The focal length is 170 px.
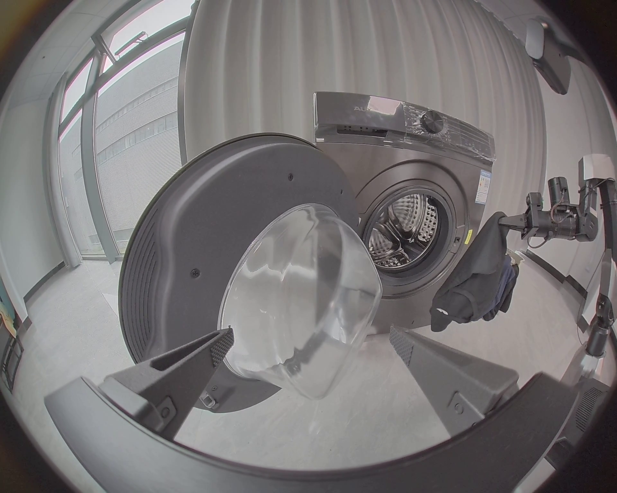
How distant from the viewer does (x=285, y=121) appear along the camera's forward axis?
2.319ft

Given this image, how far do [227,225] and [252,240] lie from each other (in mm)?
31

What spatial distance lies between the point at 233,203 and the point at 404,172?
0.423m

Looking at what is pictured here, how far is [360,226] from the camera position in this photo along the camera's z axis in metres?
0.438

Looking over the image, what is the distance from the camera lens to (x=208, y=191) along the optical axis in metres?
0.104

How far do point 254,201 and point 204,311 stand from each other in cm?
10.6

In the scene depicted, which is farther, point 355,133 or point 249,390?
point 355,133

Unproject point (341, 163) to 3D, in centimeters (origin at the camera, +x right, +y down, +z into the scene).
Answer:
(7.8, -19.4, 36.0)

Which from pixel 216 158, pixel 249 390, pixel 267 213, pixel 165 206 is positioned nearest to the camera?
pixel 165 206

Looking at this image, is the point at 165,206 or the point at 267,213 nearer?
the point at 165,206

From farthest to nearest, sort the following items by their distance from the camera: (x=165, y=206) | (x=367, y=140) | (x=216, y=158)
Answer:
(x=367, y=140) > (x=216, y=158) > (x=165, y=206)

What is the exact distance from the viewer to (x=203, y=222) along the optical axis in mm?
108

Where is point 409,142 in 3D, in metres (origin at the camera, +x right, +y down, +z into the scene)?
(0.244, -0.251, 0.324)

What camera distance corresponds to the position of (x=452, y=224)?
1.407 ft

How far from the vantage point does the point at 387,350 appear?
0.587 meters

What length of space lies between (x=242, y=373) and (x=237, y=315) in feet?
0.326

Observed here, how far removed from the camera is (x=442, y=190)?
0.388 m

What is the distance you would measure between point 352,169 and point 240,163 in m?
0.316

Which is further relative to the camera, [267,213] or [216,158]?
[267,213]

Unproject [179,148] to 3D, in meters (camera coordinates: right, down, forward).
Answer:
(-0.809, -0.615, 0.790)

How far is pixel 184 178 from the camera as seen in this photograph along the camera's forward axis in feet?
0.334

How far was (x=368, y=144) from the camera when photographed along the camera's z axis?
33.7 cm
